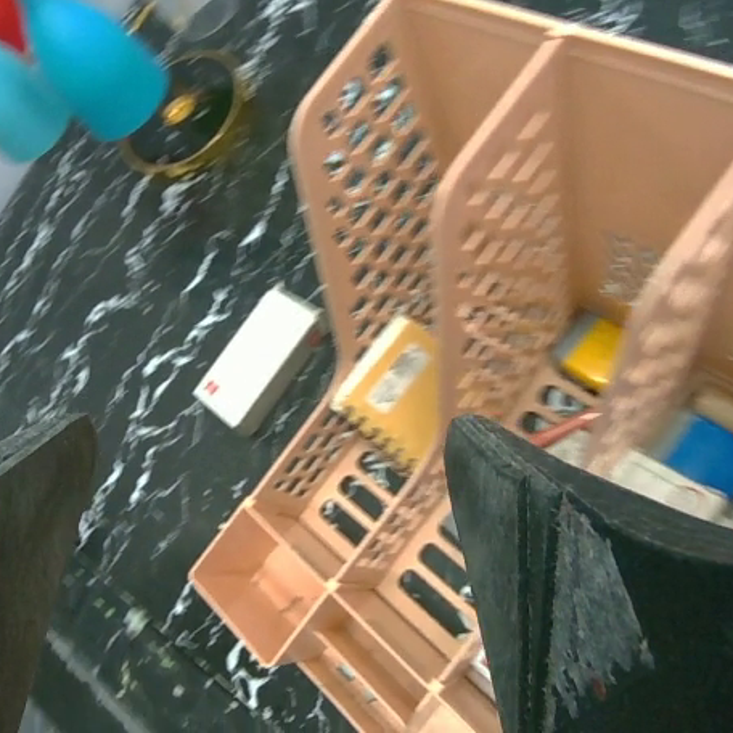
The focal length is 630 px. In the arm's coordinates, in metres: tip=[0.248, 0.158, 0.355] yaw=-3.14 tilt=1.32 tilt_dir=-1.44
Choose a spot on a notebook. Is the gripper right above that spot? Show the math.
Notebook: at (388, 394)
Where the gripper would land: (492, 556)
Offset right in the picture ≈ -0.046 m
Offset up in the picture ≈ 0.101 m
Picture right, in the arm's axes = (cos(yaw), sin(yaw)) = (cos(-3.14), sin(-3.14)) = (-1.000, -0.002)
Picture up, in the arm's axes = (-sin(yaw), cos(yaw)) = (0.002, -1.000)
Move = offset right × picture right + offset up × picture up = -0.046 × (-1.000, -0.002) + 0.101 × (0.002, -1.000) = (0.046, -0.101) m
Goal = tip + move = (0.248, 0.158) + (0.046, -0.101) = (0.294, 0.057) m
Length of the move = √(0.046² + (-0.101)²) = 0.111 m
Lined up (within 0.02 m)? 0.111 ≥ 0.02, so no
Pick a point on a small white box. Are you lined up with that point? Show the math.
Small white box: at (282, 331)
Where the gripper would land: (492, 556)
Offset right in the picture ≈ -0.142 m
Offset up in the picture ≈ 0.181 m
Picture right, in the arm's axes = (cos(yaw), sin(yaw)) = (cos(-3.14), sin(-3.14)) = (-1.000, -0.002)
Picture up, in the arm's axes = (-sin(yaw), cos(yaw)) = (0.002, -1.000)
Move = offset right × picture right + offset up × picture up = -0.142 × (-1.000, -0.002) + 0.181 × (0.002, -1.000) = (0.142, -0.181) m
Goal = tip + move = (0.248, 0.158) + (0.142, -0.181) = (0.390, -0.023) m
Length of the move = √(0.142² + (-0.181)²) = 0.230 m
Lined up (within 0.02 m)? 0.230 ≥ 0.02, so no
